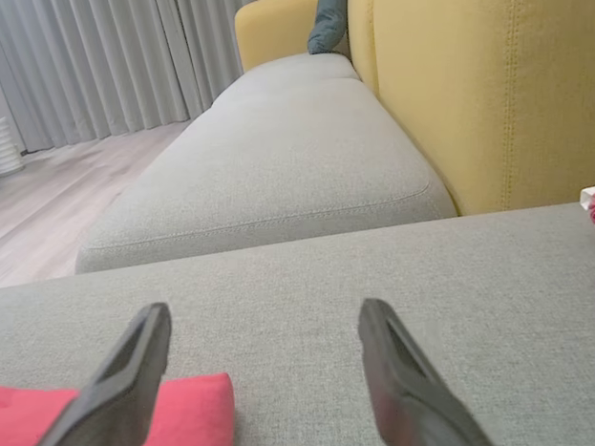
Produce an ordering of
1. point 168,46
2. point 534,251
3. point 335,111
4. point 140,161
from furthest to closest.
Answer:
1. point 168,46
2. point 140,161
3. point 335,111
4. point 534,251

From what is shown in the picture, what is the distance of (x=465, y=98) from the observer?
61.4cm

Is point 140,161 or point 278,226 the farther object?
point 140,161

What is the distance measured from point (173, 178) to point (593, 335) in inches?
26.40

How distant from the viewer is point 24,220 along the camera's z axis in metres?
2.108

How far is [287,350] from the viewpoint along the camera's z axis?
0.926ft

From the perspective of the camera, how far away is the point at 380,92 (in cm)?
147.1

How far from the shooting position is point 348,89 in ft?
4.400

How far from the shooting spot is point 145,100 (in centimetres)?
382.5

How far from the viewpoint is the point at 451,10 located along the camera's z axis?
0.644m

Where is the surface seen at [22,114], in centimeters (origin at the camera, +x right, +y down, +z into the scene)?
(-229.4, -91.3, 386.0)

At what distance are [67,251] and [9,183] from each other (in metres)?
1.728

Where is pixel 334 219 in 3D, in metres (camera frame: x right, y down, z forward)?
(0.048, -0.004, 0.630)

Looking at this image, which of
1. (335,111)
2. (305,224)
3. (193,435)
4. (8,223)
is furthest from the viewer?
(8,223)

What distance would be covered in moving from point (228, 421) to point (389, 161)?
558 millimetres

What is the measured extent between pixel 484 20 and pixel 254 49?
2505 millimetres

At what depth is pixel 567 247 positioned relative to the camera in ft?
1.158

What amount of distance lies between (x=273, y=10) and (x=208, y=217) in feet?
7.811

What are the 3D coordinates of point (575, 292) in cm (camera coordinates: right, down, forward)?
(17.1, 4.4, 29.9)

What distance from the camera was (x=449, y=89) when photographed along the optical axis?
68.0 cm

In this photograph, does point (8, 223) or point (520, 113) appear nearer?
point (520, 113)

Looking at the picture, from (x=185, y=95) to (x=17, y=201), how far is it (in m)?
1.738

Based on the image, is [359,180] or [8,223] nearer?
[359,180]
